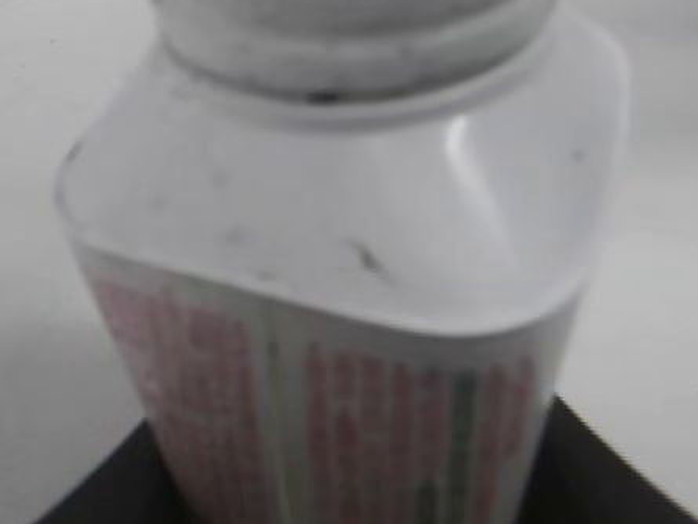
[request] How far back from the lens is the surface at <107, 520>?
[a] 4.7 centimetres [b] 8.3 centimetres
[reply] b
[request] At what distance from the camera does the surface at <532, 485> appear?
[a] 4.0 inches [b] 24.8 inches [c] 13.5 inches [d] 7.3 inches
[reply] a
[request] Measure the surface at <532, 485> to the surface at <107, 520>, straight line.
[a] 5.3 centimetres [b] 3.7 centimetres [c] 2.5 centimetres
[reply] a
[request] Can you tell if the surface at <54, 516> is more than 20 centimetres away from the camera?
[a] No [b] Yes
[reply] a
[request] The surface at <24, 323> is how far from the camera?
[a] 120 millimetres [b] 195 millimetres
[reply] b
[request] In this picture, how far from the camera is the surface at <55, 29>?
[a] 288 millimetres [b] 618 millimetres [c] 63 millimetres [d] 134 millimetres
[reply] a
